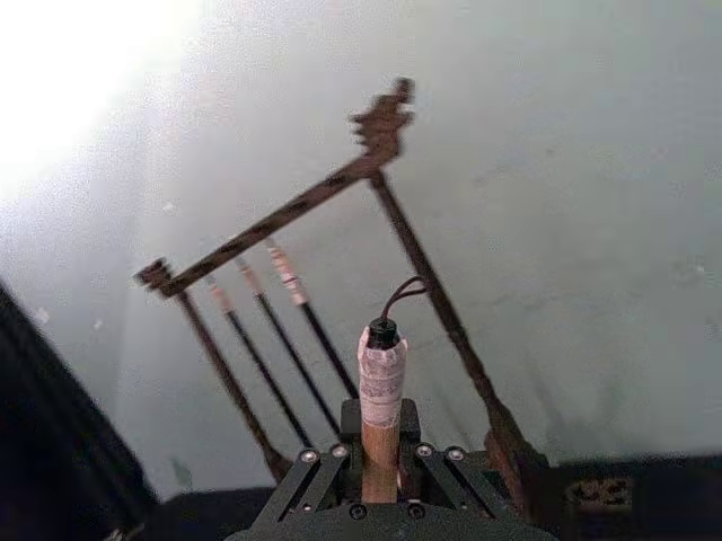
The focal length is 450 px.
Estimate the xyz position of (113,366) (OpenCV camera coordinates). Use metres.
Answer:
(-0.460, 0.180, 0.828)

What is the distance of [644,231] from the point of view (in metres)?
0.33

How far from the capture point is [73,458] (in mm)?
879

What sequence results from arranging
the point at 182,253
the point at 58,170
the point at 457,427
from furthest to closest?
the point at 58,170, the point at 182,253, the point at 457,427

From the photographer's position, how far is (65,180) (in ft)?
2.21

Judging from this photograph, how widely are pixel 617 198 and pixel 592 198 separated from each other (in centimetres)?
1.7

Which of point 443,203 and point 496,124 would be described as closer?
point 496,124

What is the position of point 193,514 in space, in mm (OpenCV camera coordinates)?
(-288, 426, 768)

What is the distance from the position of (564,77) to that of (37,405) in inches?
41.38

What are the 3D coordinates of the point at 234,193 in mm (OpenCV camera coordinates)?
(-145, -91, 519)

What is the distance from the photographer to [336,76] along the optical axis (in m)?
0.40

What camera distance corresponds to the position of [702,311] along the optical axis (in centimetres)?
33.2

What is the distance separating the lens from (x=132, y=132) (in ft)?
1.85

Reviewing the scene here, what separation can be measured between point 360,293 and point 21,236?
70.4 centimetres

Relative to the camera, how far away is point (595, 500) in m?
0.37

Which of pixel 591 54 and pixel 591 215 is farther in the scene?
pixel 591 215

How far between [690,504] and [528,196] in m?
0.26

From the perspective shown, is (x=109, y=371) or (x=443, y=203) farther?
(x=109, y=371)

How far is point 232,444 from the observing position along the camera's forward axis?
2.396ft

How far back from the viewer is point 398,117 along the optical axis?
0.914 ft

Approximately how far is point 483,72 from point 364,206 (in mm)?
161

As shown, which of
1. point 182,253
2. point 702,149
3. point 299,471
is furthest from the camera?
point 182,253

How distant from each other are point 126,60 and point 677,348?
0.64 m
